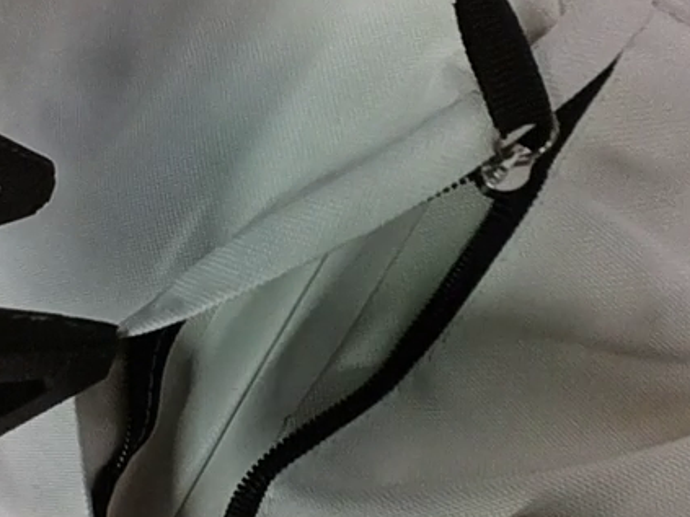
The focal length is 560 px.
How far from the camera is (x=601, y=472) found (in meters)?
0.094

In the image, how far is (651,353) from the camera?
0.096 metres

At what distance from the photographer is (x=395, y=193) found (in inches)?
4.05

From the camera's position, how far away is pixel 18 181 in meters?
0.121

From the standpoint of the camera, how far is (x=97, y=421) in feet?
0.410

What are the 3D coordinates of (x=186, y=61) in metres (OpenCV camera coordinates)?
(-0.040, -0.050, 0.133)

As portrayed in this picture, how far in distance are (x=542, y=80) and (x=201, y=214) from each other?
8.1 centimetres

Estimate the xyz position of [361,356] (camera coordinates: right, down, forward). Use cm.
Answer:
(0.3, 2.0, 11.2)

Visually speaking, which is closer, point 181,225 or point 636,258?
point 636,258

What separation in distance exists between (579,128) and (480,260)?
0.033 meters

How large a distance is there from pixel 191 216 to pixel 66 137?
5.0cm

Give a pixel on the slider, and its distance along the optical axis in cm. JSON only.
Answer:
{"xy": [513, 155], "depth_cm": 10.0}

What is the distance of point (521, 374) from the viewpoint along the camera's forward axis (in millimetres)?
103

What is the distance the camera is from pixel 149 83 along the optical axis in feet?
0.447

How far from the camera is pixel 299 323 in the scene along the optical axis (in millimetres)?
113

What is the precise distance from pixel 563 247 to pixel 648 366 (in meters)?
0.029

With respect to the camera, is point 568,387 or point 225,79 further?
point 225,79
